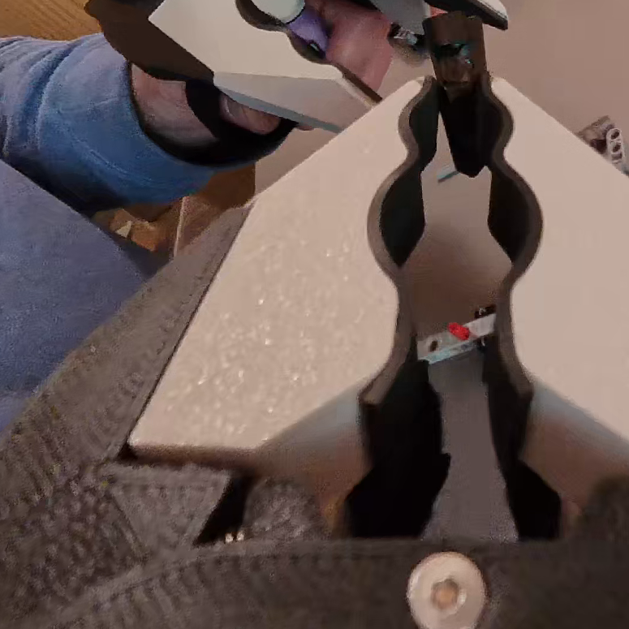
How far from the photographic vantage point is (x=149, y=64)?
20.5 centimetres

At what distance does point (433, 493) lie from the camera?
0.28 meters

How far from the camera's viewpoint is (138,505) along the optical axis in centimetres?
7.0

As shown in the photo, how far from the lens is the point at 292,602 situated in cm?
5.8
